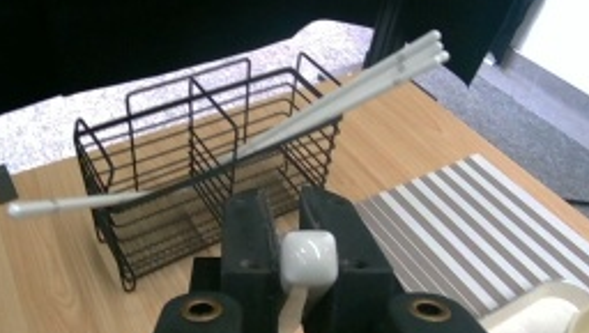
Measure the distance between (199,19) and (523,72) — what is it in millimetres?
1221

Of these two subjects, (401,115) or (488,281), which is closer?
(488,281)

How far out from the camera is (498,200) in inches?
21.80

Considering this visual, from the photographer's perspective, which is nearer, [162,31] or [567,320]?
[567,320]

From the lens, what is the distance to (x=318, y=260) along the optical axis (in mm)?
78

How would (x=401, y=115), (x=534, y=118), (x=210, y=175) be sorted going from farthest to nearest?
(x=534, y=118) > (x=401, y=115) > (x=210, y=175)

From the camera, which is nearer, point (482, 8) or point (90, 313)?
point (90, 313)

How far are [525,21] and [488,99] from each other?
0.302m

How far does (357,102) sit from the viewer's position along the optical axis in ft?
1.307

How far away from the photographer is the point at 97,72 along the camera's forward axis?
4.322 ft

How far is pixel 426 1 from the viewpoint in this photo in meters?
1.508

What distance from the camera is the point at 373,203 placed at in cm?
52.8

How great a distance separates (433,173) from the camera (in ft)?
1.878

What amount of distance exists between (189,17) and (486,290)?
1149 millimetres

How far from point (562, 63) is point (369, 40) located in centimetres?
67.0

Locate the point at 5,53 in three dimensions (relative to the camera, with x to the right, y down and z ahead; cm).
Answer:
(-68.6, -27.0, 113.5)

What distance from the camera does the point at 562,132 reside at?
1769 millimetres

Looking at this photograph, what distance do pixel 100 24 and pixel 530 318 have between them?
3.785 ft

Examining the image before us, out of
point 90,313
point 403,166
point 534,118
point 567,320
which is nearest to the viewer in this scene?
point 90,313

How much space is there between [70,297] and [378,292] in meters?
0.395

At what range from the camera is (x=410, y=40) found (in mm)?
1644

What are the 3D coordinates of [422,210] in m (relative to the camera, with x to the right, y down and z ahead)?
(0.129, 0.046, 0.529)

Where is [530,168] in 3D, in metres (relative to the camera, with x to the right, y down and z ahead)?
(0.707, 0.011, 1.602)
